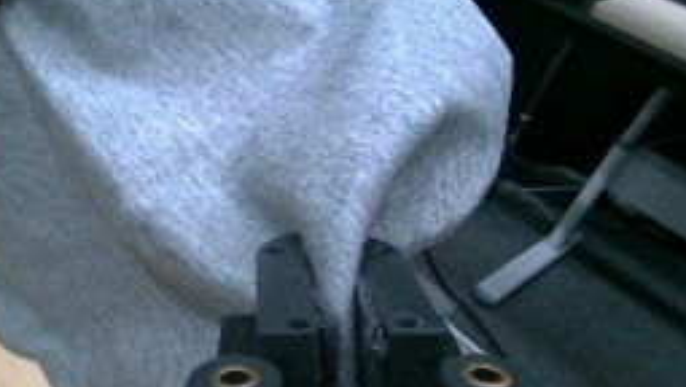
**Question:** What's the distance from my viewpoint to the beanie @ (176, 122)?
**Answer:** 15.8 centimetres

**Question:** Measure how far the spot at pixel (138, 350) and the spot at pixel (259, 380) are from each other.
**Answer:** 11.2 centimetres

**Question:** Depth-wise, how much farther is the spot at pixel (612, 364) than the spot at pixel (480, 108)?
**Answer:** 133.1 centimetres

**Question:** Camera distance of the spot at pixel (259, 380)?
**Answer:** 6.6 centimetres

**Question:** From where this photo was taken, how far away is the spot at pixel (340, 133)?
**Answer:** 11.1 centimetres

